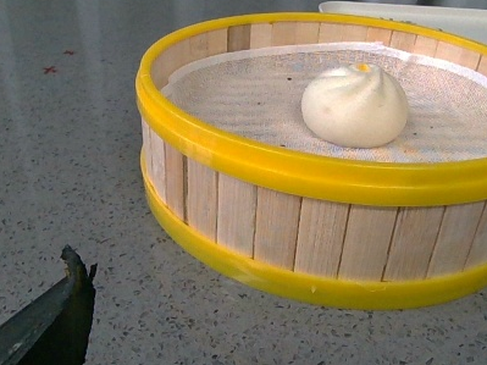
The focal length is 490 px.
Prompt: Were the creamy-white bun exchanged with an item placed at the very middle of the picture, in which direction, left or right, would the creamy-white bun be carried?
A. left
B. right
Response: A

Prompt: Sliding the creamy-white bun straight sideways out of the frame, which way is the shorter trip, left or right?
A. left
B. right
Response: B

